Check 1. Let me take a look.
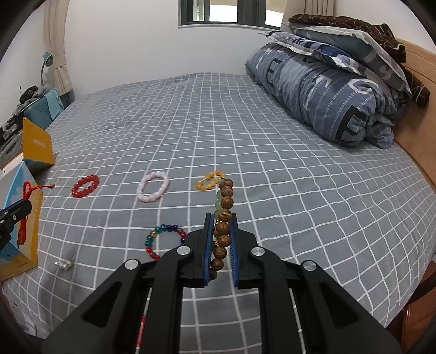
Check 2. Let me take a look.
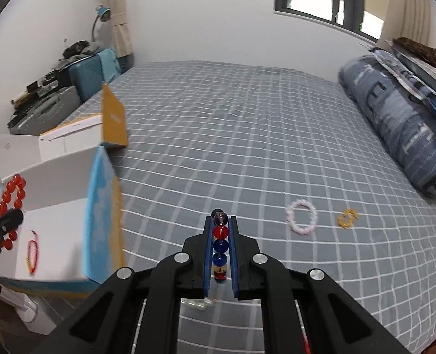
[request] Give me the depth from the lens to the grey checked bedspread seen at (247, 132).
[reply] 53.7 cm
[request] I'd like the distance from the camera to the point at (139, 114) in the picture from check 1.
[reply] 63.1 cm
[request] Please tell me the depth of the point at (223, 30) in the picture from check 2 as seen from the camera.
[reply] 84.7 cm
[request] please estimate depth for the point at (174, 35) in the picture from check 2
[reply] 91.0 cm
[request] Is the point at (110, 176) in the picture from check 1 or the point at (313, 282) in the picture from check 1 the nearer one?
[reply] The point at (313, 282) in the picture from check 1
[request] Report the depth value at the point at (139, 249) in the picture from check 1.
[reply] 20.4 cm
